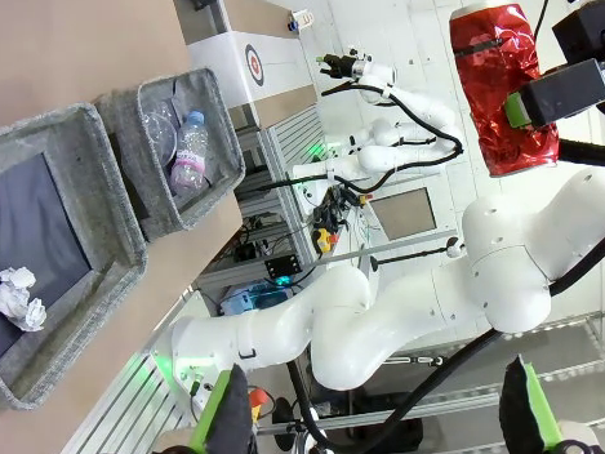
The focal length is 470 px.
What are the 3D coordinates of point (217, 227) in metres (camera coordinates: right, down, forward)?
(-0.168, 0.000, 0.913)

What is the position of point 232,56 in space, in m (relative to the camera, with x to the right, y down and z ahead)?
(-0.268, -0.637, 1.663)

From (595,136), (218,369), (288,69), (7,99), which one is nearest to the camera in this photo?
(7,99)

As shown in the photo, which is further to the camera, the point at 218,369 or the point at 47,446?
the point at 218,369

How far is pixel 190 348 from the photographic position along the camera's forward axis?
0.880 m

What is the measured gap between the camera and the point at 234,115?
1792 millimetres

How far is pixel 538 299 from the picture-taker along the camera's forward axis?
24.10 inches

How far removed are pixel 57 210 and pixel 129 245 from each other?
102 mm

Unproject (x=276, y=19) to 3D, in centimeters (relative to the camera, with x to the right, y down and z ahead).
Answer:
(-15.3, -108.6, 230.2)

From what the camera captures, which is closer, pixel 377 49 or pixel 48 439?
pixel 48 439

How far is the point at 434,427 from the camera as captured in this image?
10.842 ft

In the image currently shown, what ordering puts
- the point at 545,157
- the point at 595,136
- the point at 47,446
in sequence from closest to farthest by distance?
the point at 545,157
the point at 47,446
the point at 595,136

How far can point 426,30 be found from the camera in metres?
3.033

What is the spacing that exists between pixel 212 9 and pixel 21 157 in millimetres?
2954

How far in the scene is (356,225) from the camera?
8.995 feet

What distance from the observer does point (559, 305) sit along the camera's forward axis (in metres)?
3.601

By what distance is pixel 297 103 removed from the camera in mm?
2318

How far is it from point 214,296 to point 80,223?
2.058m

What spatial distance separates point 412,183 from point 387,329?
7.286 feet

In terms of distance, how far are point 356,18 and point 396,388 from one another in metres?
2.642

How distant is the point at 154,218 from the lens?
2.106 feet

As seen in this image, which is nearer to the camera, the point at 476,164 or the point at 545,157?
the point at 545,157

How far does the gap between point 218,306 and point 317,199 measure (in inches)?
38.46
